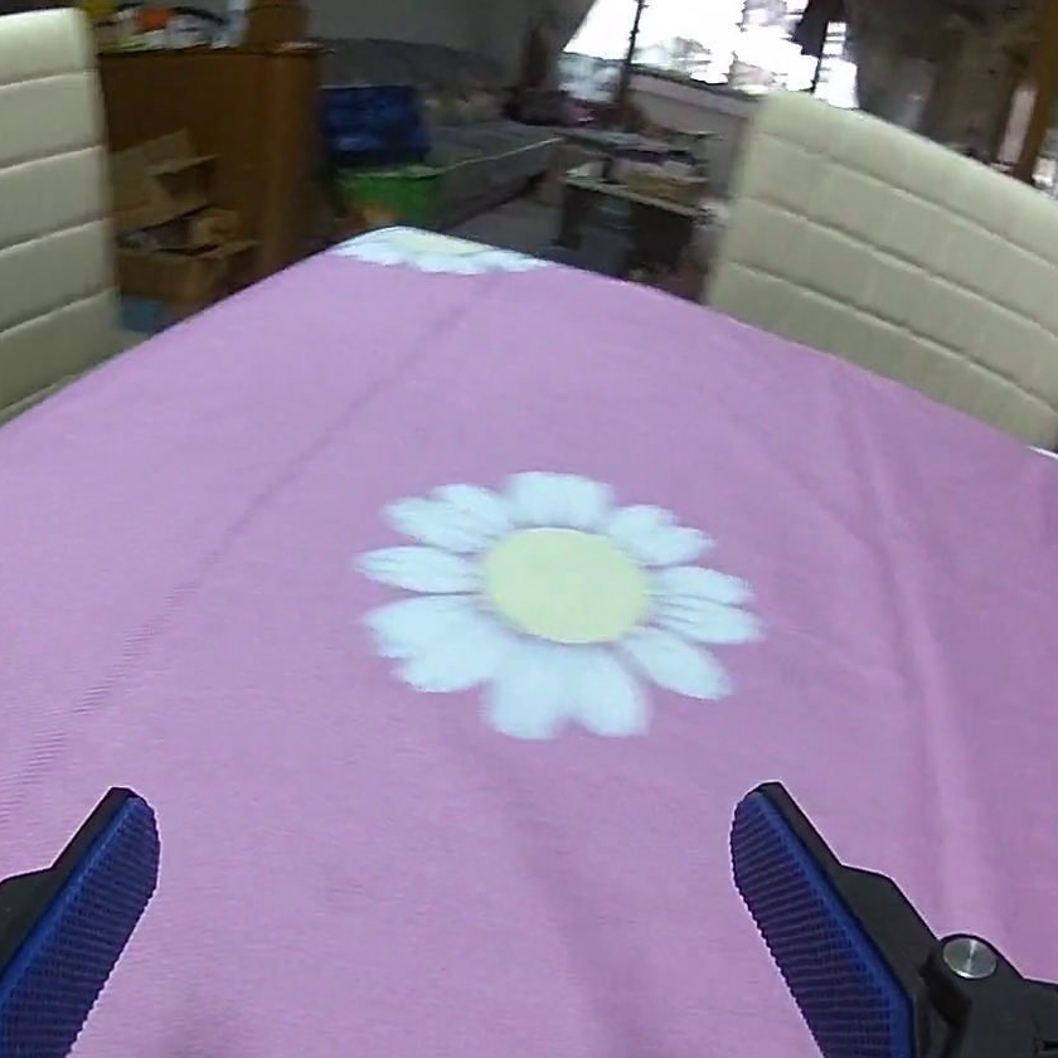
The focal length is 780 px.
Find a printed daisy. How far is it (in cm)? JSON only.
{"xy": [554, 598], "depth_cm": 26.3}
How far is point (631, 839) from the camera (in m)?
0.194
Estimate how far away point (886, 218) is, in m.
0.570
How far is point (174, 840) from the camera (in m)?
0.176
